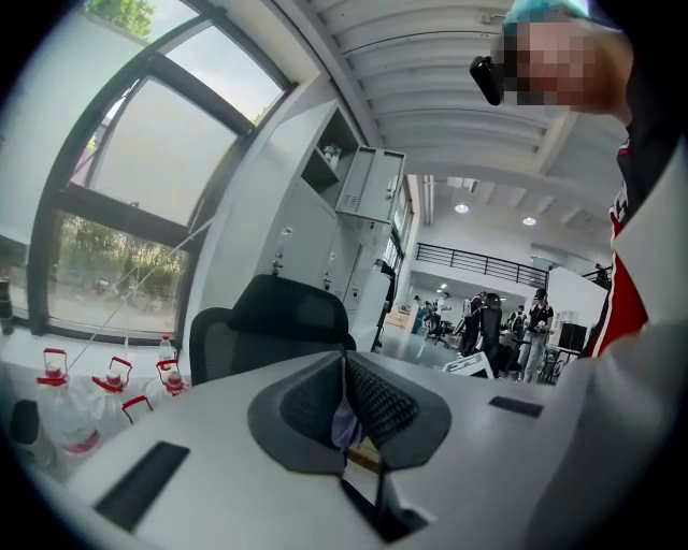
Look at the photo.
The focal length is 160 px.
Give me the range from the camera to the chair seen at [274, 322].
43.8 cm
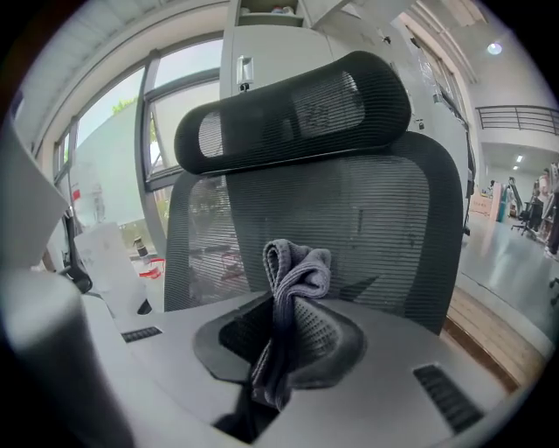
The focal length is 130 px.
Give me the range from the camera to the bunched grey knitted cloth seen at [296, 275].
9.3 cm
